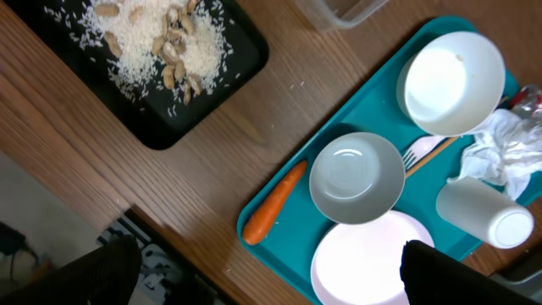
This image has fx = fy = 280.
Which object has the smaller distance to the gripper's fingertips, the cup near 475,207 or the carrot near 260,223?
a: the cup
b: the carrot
b
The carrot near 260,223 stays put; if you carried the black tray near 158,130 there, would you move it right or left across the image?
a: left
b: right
b
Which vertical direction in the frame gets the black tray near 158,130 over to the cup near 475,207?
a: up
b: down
b
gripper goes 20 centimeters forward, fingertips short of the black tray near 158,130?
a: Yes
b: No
a
